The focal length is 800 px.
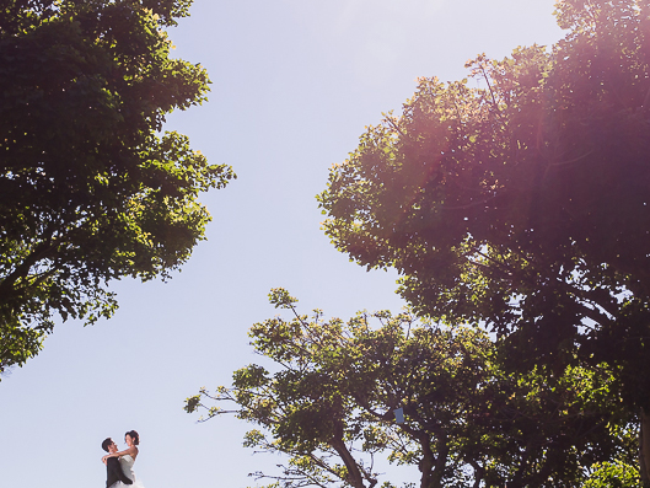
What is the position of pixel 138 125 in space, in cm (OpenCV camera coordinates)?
(-432, -272, 1832)

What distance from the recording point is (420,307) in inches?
845

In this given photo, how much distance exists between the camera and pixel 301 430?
29665 millimetres

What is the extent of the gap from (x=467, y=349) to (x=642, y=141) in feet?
51.2

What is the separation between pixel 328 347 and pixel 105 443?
43.4ft

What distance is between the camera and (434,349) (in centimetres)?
3089

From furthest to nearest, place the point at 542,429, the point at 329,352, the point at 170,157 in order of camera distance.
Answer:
the point at 329,352
the point at 542,429
the point at 170,157

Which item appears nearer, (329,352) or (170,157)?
(170,157)

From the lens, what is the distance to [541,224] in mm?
17351

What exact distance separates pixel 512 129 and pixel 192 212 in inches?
341

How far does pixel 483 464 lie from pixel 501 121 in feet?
48.4

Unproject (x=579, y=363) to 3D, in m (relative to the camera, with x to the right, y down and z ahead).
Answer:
(6.79, 3.25, 22.26)

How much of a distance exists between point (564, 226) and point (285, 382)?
16.1 metres

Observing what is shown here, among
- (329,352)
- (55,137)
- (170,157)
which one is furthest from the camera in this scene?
(329,352)

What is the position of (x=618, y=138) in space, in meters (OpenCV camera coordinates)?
(5.60, -2.00, 16.28)

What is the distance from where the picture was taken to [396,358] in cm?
3054

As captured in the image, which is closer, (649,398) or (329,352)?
(649,398)

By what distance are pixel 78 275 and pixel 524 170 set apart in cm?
1126

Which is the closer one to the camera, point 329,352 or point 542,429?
point 542,429

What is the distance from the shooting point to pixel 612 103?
17375mm

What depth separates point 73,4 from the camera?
1783cm

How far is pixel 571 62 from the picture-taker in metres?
18.1

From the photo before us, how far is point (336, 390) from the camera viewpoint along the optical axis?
99.3 feet
